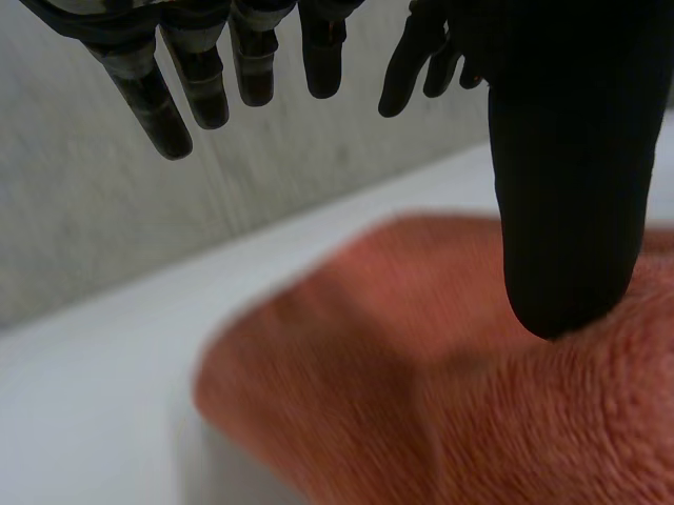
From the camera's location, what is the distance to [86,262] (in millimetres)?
554

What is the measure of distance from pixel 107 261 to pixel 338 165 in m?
0.381

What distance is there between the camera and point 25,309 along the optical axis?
531mm

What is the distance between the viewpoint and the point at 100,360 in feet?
1.218

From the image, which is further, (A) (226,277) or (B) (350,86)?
(B) (350,86)

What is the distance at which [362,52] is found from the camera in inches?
26.96

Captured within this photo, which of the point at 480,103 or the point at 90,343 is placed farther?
the point at 480,103

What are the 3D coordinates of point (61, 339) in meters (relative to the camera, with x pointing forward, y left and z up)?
(0.448, 0.302, -0.091)

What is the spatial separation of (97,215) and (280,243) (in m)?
0.248

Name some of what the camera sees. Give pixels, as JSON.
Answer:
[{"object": "towel", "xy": [442, 368]}]

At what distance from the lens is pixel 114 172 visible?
551mm

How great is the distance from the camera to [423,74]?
747mm

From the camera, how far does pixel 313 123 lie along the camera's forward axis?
2.188 ft

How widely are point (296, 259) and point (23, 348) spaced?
31.5 centimetres

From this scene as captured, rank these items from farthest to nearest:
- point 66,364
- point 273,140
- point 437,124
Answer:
1. point 437,124
2. point 273,140
3. point 66,364

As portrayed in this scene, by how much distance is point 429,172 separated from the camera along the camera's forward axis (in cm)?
74.7

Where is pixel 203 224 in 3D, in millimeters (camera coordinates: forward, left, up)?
(616, 200, 47)

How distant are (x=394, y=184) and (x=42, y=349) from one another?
0.547 m
